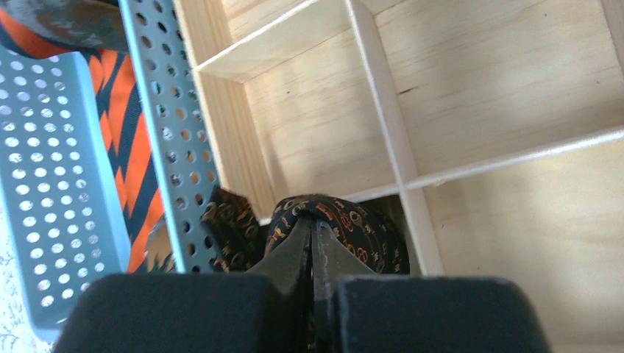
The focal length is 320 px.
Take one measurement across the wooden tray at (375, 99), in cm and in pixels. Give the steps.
Actual span ≈ 21.2 cm
Opposite edges: (219, 175), (599, 175)
Span in pixels = 599 - 219 = 380 px
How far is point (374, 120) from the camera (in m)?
0.206
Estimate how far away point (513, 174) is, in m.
0.176
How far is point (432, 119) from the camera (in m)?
0.191
